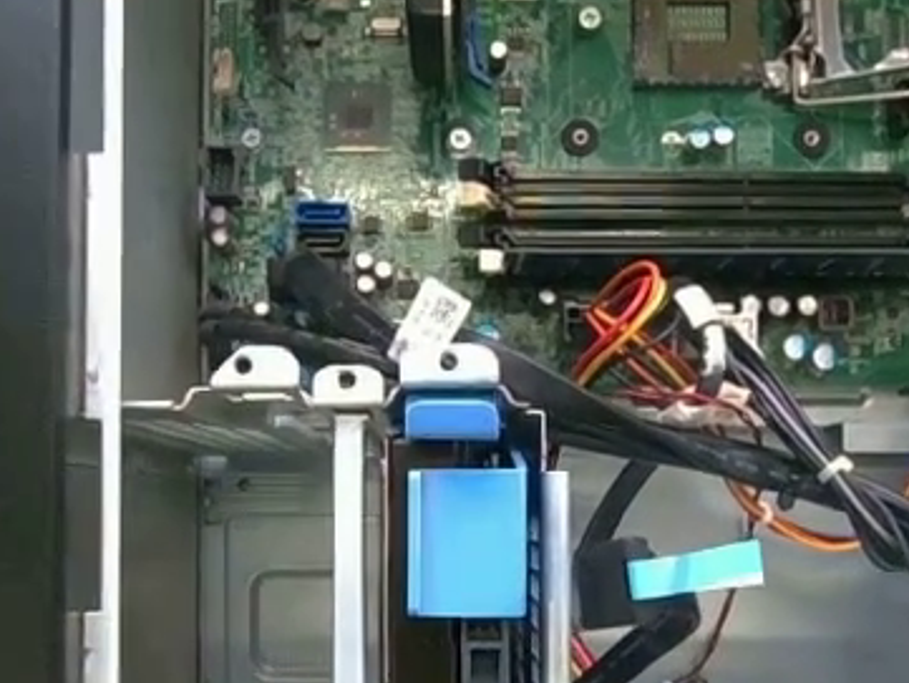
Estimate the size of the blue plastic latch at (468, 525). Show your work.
Physical size ≈ 2.6 cm
Opposite edges: (468, 470), (468, 618)
Size in pixels = 618 - 470 = 148 px
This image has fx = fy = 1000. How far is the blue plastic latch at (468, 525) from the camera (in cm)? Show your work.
Depth = focal length × physical size / size in pixels = 1000 × 2.6 / 148 = 17.6 cm
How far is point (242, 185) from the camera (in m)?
0.316
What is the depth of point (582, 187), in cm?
31.3
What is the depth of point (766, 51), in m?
0.321
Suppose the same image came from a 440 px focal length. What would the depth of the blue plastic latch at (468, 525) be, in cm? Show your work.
Depth = focal length × physical size / size in pixels = 440 × 2.6 / 148 = 7.7 cm
